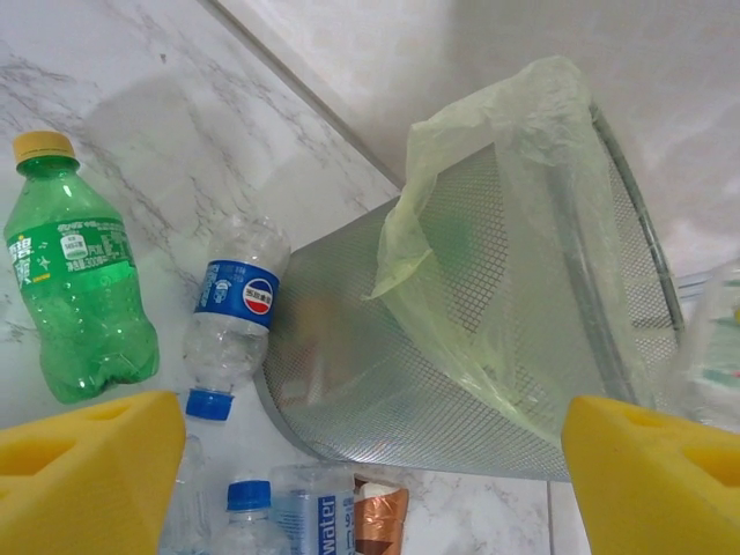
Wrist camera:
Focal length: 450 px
Prompt: If the blue-labelled bottle at <237, 306> is towed to the left on screen, is it being pulled toward the yellow cap at <44, 146>?
Response: yes

Prompt: Suppose someone mistakenly exchanged the positions of the yellow cap at <44, 146> and the blue-labelled bottle at <237, 306>. Would the yellow cap at <44, 146> end up on the left or right of the blue-labelled bottle at <237, 306> from this camera's view?
Response: right

